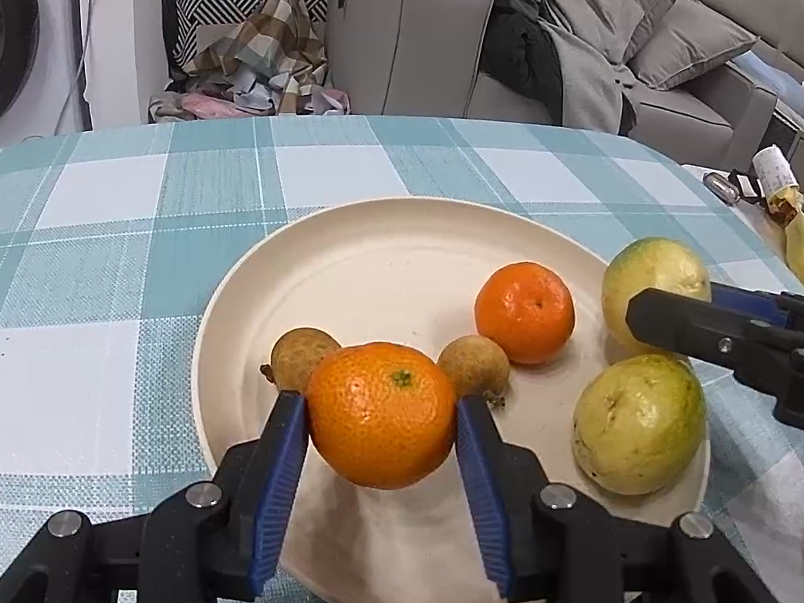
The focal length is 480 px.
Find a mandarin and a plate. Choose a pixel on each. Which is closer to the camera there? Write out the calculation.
Mandarin: pixel (378, 399), depth ≈ 11.1 cm
Plate: pixel (383, 270), depth ≈ 21.8 cm
Comparison: 11.1 < 21.8
Answer: mandarin
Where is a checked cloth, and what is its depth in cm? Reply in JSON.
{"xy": [5, 382], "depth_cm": 14.7}
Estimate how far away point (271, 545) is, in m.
0.08
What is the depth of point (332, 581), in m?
0.11
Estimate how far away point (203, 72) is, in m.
1.31
